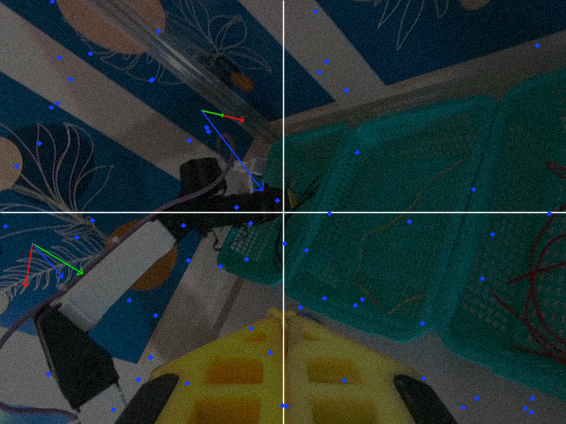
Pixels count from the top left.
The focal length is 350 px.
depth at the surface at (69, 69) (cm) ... 68.6
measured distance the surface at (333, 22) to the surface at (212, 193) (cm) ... 33.8
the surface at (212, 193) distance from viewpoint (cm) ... 61.3
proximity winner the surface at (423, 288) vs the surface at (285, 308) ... surface at (423, 288)
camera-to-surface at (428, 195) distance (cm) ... 58.0
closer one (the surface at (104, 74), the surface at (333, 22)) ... surface at (333, 22)
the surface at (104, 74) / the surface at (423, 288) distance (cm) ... 73.5
